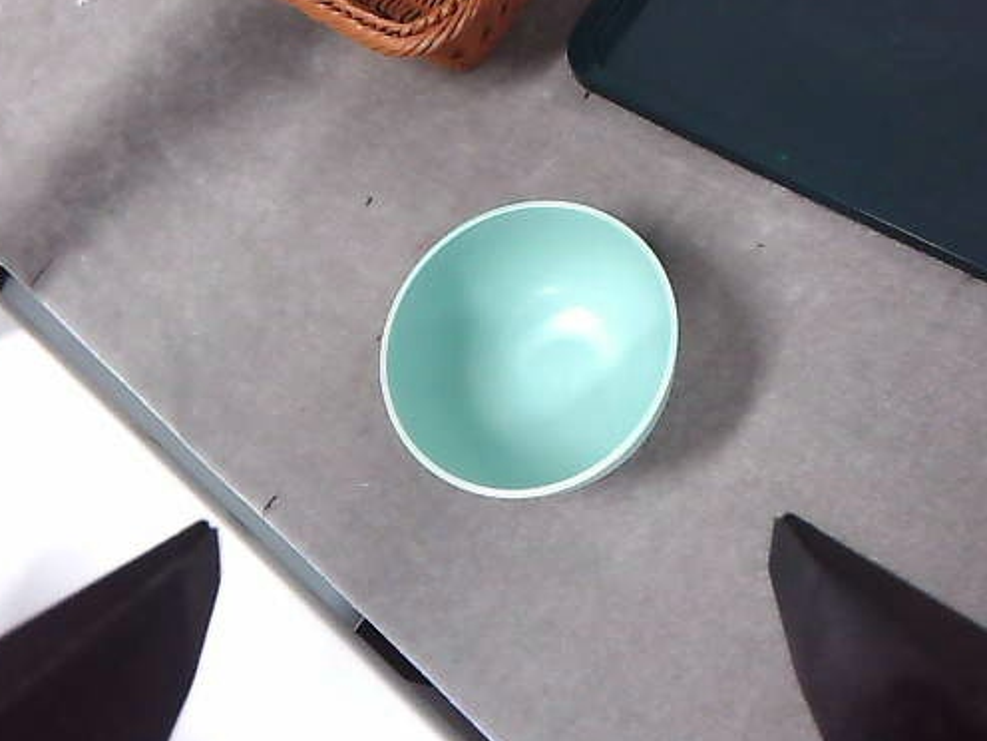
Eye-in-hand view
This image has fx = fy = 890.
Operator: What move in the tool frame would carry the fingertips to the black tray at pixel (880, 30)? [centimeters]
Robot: right: 16.8cm, then up: 5.2cm, then forward: 31.1cm
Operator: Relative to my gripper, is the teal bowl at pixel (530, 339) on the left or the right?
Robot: right
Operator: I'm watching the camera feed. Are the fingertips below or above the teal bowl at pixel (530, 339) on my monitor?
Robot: below
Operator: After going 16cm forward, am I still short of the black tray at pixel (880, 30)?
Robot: yes
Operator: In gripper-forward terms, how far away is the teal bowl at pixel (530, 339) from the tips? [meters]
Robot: about 0.264m
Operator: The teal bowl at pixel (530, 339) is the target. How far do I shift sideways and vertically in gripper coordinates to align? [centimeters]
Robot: right: 1.5cm, then down: 7.4cm
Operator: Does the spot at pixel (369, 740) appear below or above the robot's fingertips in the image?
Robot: below
